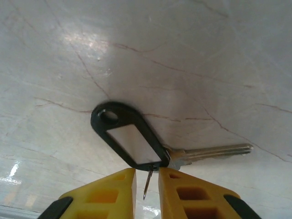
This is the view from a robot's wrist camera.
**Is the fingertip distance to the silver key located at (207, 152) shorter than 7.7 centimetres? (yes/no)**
yes

